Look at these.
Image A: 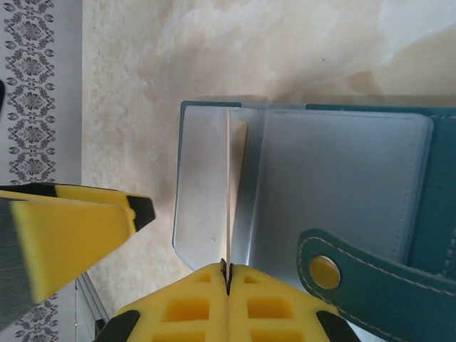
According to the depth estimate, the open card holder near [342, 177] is 91 mm from the camera.
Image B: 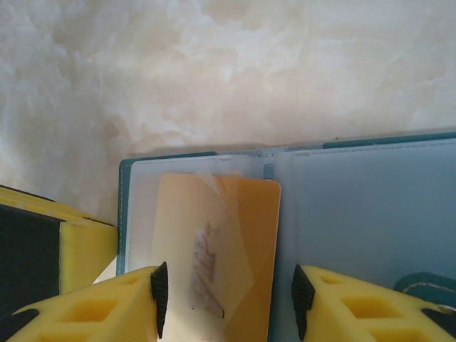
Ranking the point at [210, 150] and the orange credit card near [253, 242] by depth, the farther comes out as the point at [210, 150].
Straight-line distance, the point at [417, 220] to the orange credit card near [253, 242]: 52 mm.
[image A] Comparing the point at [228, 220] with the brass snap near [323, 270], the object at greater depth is the point at [228, 220].
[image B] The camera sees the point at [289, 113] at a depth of 110 mm.
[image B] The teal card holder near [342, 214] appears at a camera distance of 96 mm.
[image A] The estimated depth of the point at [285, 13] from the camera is 123 mm.
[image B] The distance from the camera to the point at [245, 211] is 99 mm.
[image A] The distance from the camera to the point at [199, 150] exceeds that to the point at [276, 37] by 31 mm.
